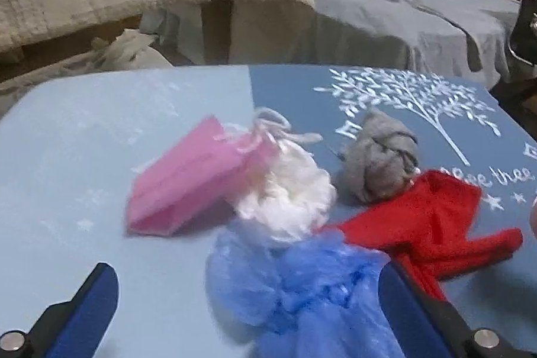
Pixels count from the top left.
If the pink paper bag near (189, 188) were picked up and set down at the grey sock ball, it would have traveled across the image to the right.
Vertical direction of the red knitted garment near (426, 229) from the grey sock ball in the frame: down
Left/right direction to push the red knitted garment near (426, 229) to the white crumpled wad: left.
